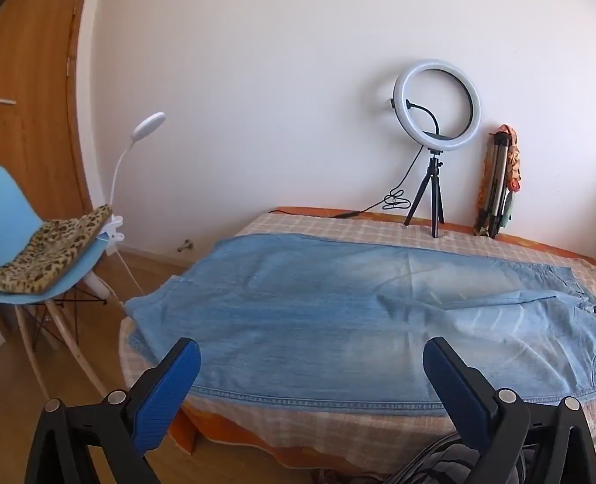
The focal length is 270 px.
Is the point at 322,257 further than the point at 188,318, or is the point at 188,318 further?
the point at 322,257

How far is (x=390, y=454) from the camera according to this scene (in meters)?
0.219

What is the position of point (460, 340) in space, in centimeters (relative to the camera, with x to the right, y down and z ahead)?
(21.0, 12.4, 28.3)

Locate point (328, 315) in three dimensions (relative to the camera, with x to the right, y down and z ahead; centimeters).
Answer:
(4.0, 9.9, 35.0)

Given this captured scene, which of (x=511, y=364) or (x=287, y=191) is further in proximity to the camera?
(x=287, y=191)

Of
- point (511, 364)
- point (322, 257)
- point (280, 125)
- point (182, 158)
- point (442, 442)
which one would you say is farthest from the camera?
point (182, 158)

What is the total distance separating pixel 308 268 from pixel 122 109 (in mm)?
1234

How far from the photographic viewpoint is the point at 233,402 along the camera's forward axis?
0.869ft

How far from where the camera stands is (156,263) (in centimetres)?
127.5

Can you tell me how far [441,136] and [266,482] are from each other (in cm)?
89.5

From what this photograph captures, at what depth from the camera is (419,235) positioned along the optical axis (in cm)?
59.4

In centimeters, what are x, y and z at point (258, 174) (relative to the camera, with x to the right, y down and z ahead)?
(-13.1, -22.3, 85.8)

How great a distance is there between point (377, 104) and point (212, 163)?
1.942 ft

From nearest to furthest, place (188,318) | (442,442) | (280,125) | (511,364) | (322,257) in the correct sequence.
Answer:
(442,442), (511,364), (188,318), (322,257), (280,125)

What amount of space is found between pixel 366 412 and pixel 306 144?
0.698 m

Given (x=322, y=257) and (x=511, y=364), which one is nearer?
(x=511, y=364)

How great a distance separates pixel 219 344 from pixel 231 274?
175 millimetres

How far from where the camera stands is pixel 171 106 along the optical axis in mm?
868

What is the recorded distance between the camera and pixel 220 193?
953mm

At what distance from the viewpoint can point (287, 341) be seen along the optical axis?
1.072 feet

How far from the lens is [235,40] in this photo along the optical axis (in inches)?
26.10

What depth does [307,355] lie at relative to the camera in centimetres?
30.4

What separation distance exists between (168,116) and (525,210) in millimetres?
1251
